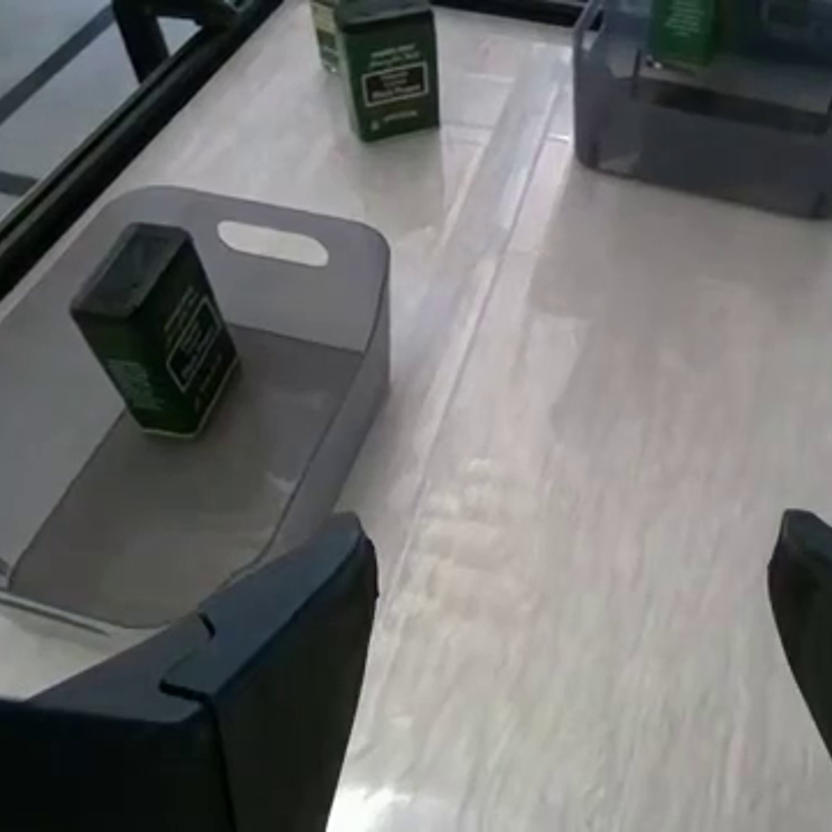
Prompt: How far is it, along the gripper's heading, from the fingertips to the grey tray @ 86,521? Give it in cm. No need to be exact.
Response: Approx. 23 centimeters

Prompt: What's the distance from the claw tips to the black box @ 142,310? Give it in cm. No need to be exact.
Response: Approx. 29 centimeters

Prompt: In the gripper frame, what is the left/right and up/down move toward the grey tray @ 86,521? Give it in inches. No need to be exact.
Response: Left 8 inches / down 4 inches

